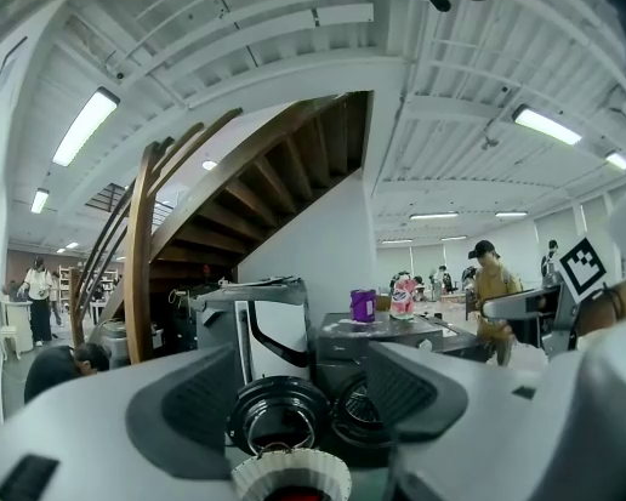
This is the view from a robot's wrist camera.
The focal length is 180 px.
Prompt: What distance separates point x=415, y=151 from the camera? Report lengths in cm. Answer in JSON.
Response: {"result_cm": 200.1}

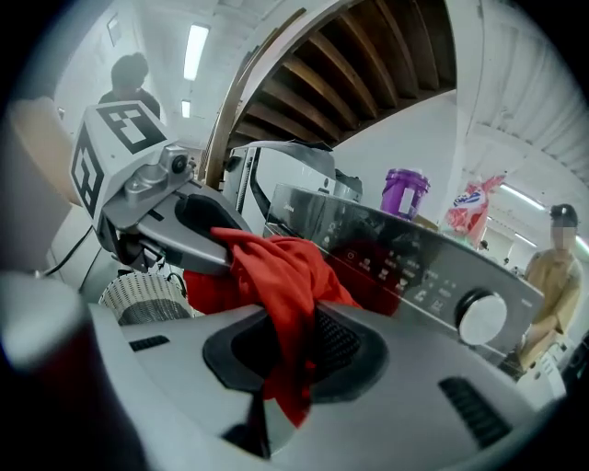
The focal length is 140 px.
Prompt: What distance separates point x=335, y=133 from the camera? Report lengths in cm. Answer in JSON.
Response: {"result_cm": 150.7}

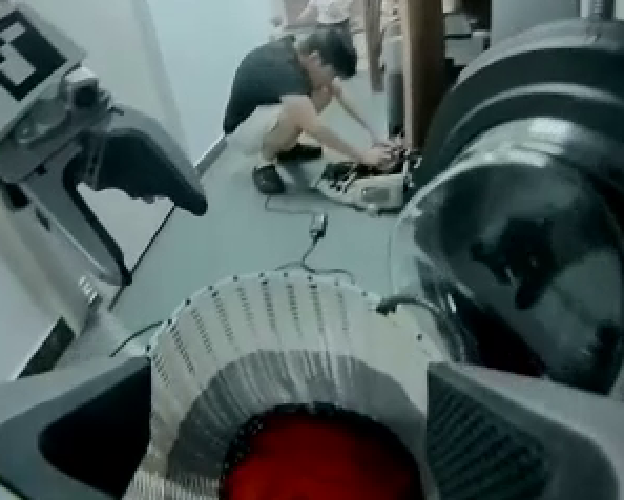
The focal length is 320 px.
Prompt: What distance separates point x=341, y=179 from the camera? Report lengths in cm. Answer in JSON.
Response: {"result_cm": 138.8}

